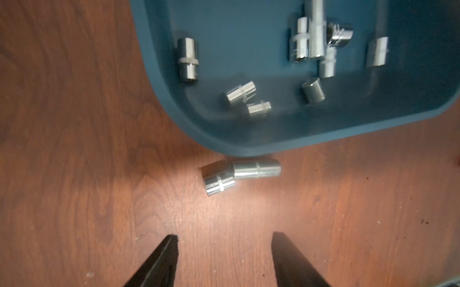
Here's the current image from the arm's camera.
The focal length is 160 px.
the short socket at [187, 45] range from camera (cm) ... 12
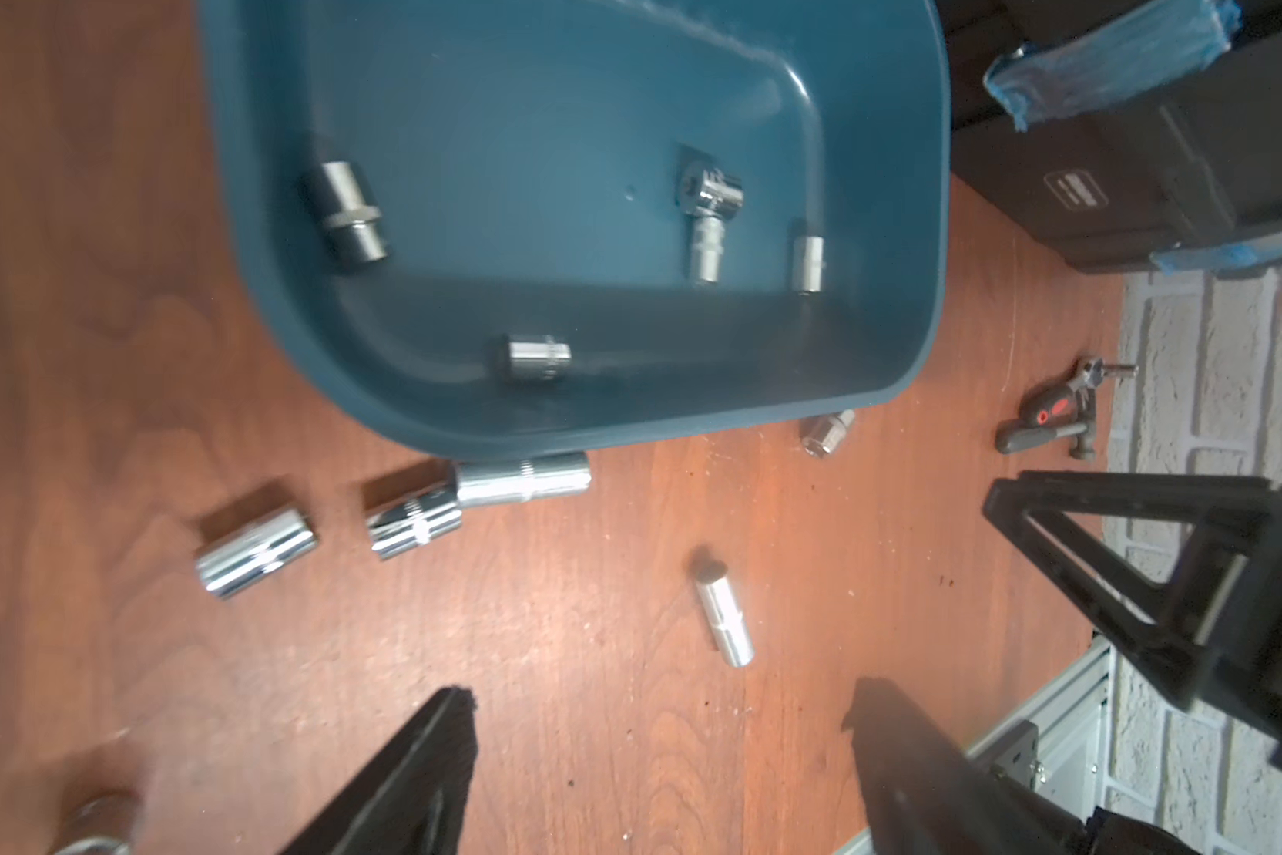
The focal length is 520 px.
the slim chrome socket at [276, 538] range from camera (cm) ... 14
